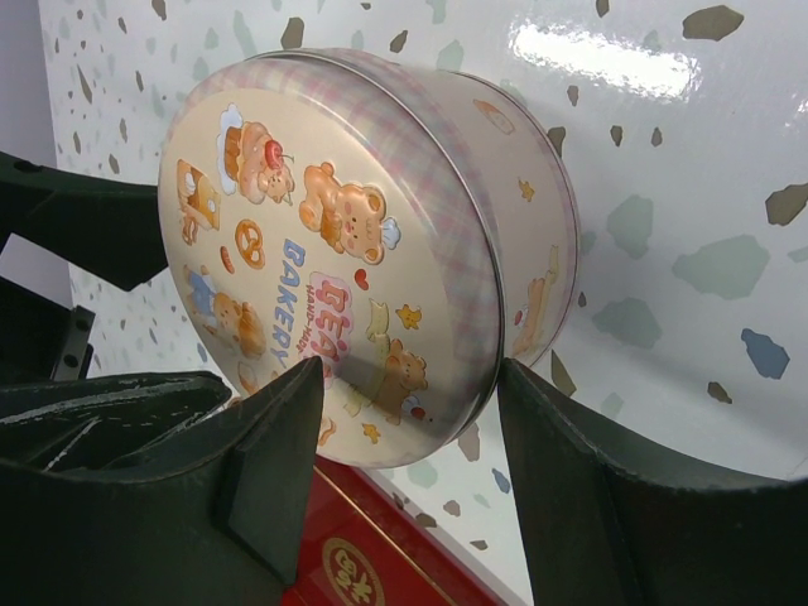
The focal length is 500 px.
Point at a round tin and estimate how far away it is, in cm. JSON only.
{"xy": [369, 211], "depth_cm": 12.0}
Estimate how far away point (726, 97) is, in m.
0.133
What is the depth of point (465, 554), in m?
0.244
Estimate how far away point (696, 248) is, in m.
0.147
